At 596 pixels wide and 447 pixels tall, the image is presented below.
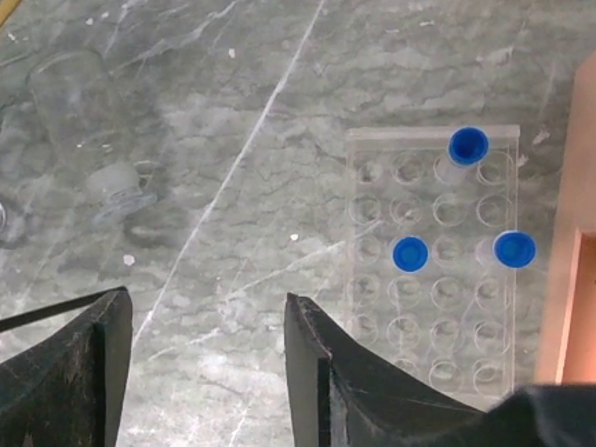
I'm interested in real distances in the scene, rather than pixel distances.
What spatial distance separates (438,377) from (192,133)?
184 millimetres

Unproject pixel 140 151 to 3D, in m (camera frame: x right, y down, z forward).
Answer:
(-0.092, -0.042, 0.341)

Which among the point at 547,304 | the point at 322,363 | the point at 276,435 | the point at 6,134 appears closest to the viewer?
the point at 322,363

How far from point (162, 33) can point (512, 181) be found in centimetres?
20.6

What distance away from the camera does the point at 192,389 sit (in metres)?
0.330

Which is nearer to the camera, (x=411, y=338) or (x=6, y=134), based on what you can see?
(x=411, y=338)

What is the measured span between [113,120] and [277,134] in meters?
0.094

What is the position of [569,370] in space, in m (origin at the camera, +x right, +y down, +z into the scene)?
(0.123, 0.068, 0.288)

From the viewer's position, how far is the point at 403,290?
31.1cm

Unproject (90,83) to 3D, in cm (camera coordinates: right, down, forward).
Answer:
(-11.8, -8.0, 33.0)

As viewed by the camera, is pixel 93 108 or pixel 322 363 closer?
pixel 322 363

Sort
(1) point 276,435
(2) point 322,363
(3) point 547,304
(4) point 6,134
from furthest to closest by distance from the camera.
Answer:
(4) point 6,134
(1) point 276,435
(3) point 547,304
(2) point 322,363

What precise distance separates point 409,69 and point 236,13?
10.0cm

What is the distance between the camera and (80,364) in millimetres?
97

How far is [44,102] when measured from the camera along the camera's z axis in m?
0.342

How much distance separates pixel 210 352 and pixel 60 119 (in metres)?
0.160

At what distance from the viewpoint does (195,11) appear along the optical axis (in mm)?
338

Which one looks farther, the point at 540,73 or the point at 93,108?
the point at 93,108

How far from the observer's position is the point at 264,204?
0.327 m

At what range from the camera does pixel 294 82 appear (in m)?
0.326

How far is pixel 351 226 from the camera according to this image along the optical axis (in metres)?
0.318

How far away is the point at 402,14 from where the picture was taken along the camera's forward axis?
1.044 ft

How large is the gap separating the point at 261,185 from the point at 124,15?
132mm
